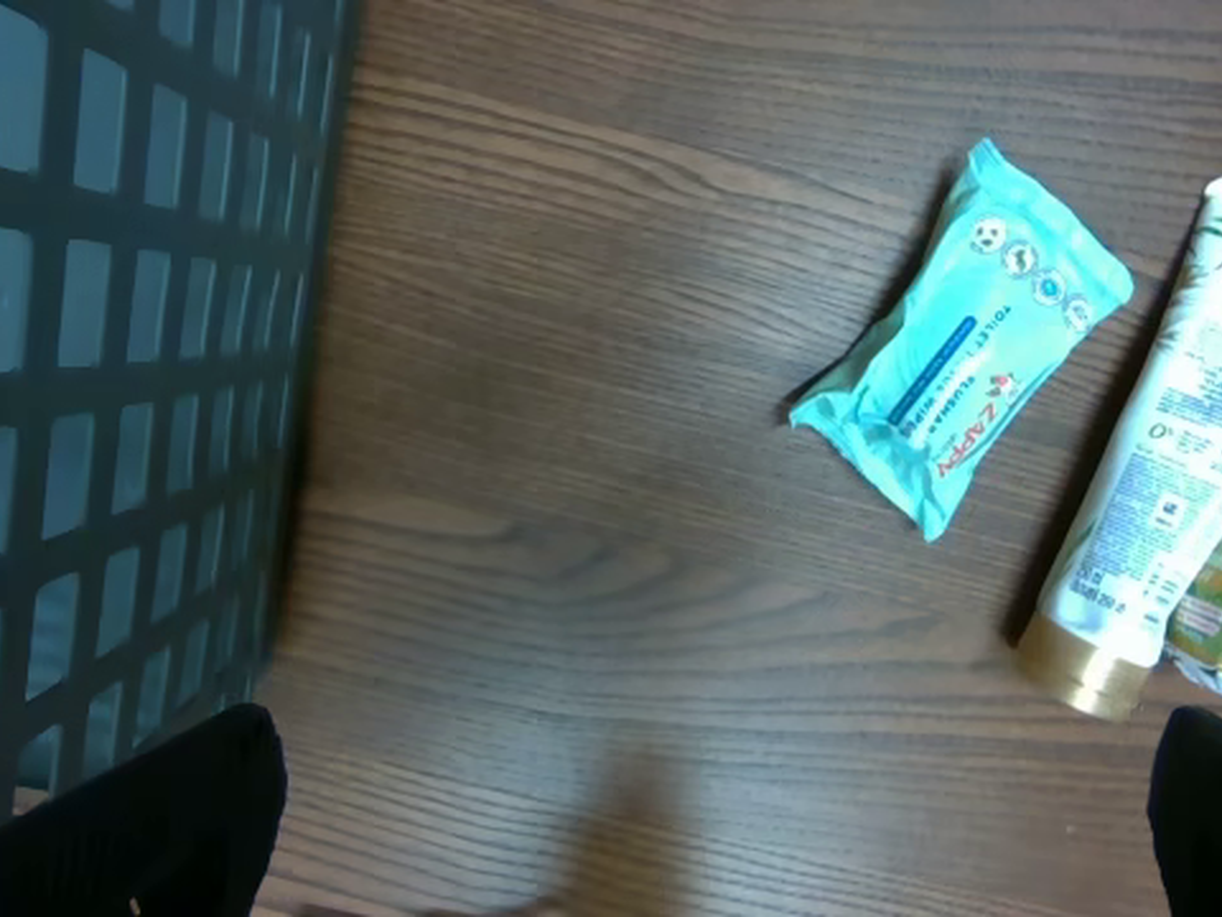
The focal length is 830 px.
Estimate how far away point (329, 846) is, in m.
0.372
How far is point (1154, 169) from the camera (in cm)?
32.8
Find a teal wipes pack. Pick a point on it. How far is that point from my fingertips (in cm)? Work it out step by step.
Where the fingertips would meet: at (695, 754), depth ≈ 9.5 cm
Teal wipes pack: at (1019, 284), depth ≈ 30.4 cm
Ahead = object depth - fingertip depth = 30.4 - 9.5 = 20.9 cm
Right of the fingertips ≈ 11.7 cm
Down from the fingertips ≈ -9.9 cm
Total distance = √(ahead² + right² + down²) = √(20.9² + 11.7² + (-9.9)²) = 25.9 cm
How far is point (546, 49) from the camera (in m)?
0.320
